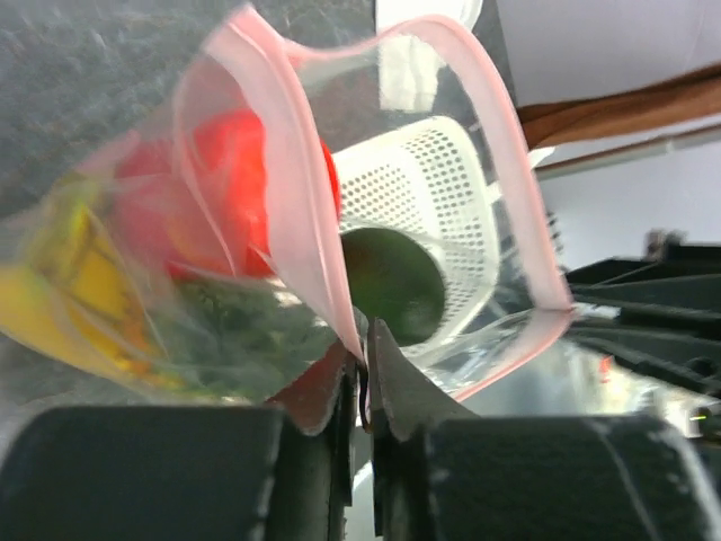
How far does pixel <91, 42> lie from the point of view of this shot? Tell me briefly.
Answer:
Its depth is about 34.7 cm.
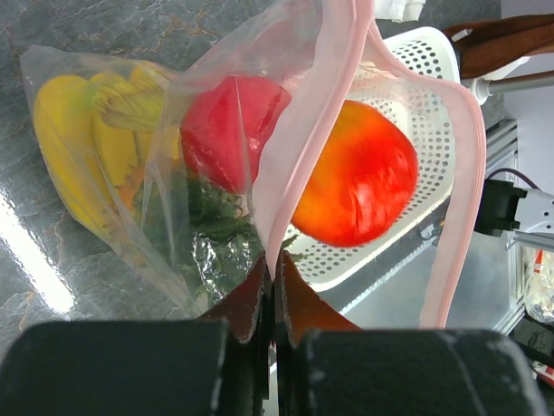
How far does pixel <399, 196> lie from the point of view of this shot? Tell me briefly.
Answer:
Its depth is about 18.0 cm.
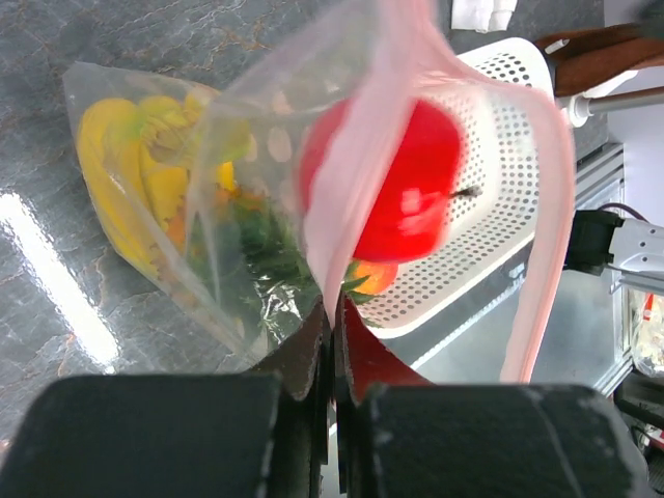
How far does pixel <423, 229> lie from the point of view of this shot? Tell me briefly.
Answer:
Its depth is about 17.9 cm.
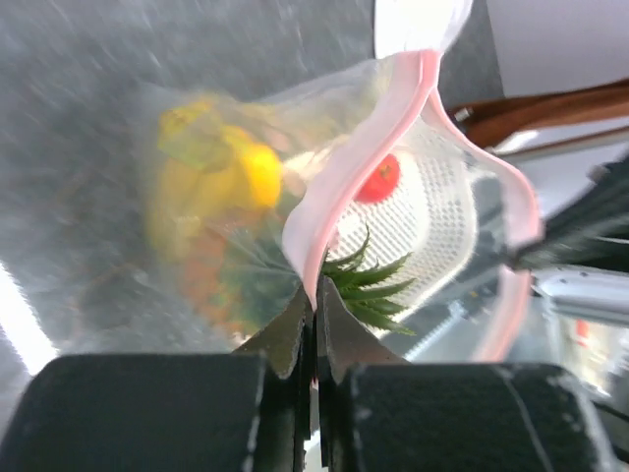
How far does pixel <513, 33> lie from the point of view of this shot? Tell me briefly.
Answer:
Its depth is about 73.9 cm.
